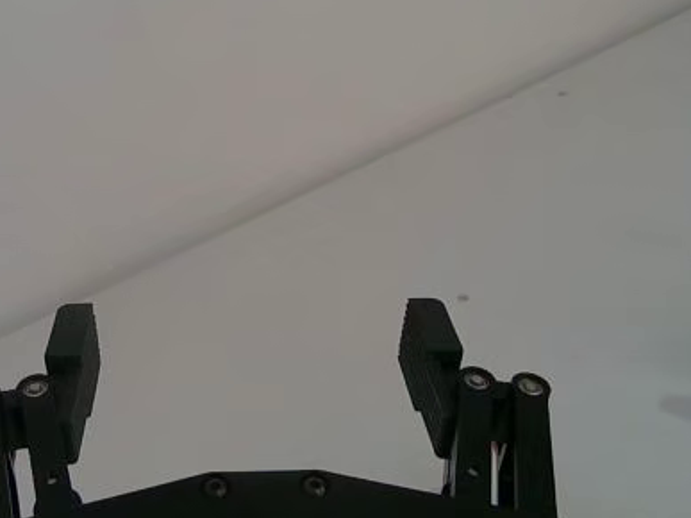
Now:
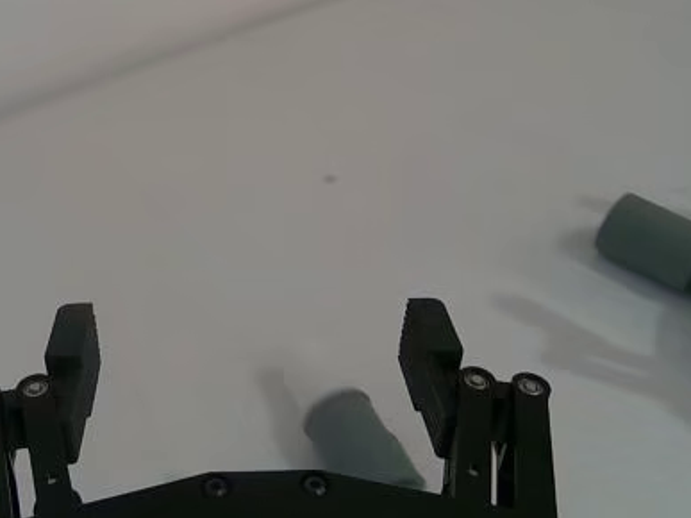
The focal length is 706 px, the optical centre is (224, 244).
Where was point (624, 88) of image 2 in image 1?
out of view
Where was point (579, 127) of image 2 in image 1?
out of view
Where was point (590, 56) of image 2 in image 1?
out of view
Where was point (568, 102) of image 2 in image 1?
out of view
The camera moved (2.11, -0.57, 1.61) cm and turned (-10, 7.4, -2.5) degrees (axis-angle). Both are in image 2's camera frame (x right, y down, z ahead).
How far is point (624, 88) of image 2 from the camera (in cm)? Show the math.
Same point in image 1: out of view, so can't triangulate
Estimated depth ~ 41.3 cm
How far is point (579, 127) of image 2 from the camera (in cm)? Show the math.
Same point in image 1: out of view, so can't triangulate
Estimated depth ~ 38.2 cm
